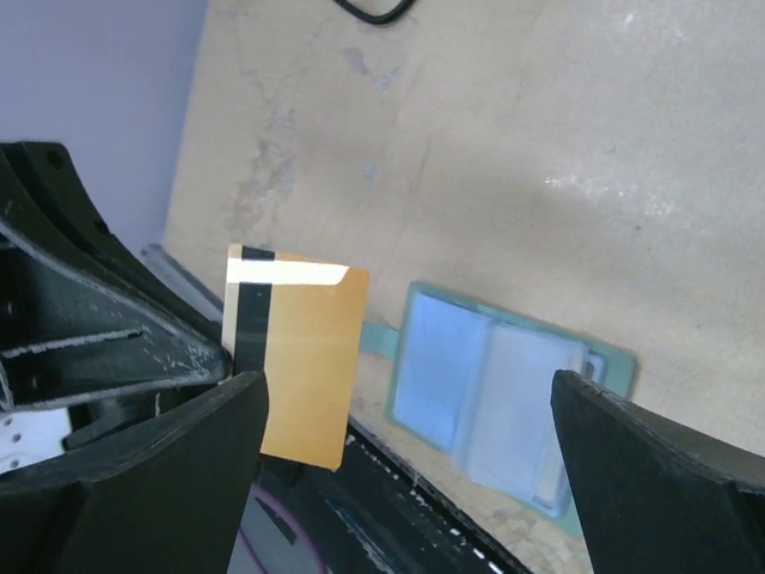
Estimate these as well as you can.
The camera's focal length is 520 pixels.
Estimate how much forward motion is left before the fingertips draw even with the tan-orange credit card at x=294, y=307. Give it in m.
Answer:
About 0.044 metres.
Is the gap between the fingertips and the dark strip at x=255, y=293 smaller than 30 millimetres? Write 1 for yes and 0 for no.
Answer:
0
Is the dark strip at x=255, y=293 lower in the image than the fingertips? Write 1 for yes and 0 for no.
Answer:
0.
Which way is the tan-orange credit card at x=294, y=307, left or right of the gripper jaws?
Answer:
Left.
